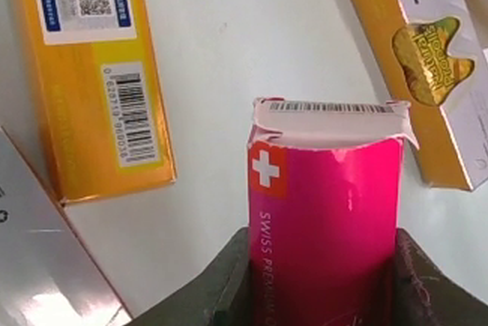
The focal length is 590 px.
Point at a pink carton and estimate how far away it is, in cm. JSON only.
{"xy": [323, 159], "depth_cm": 10.6}
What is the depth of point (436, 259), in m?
0.384
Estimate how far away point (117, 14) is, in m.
0.243
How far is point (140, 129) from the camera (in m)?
0.248
